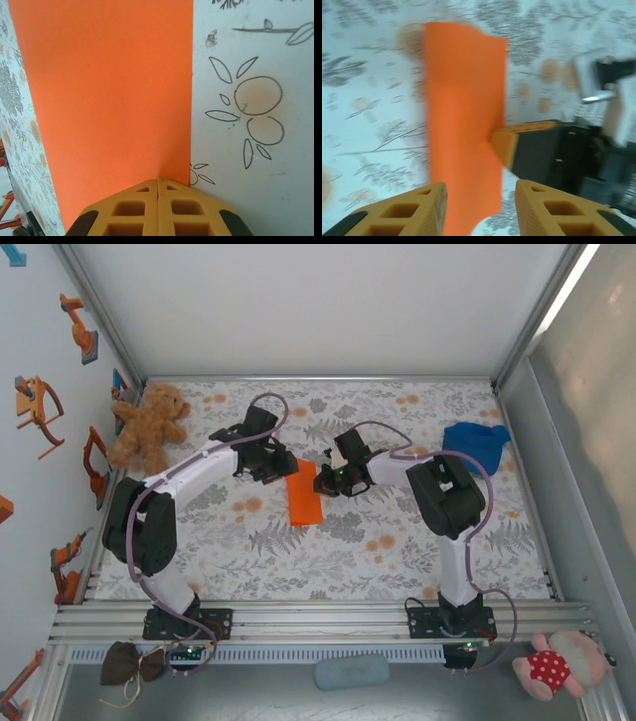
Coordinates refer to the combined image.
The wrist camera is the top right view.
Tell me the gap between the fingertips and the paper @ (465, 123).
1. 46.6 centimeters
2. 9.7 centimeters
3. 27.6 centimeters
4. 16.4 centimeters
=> 2
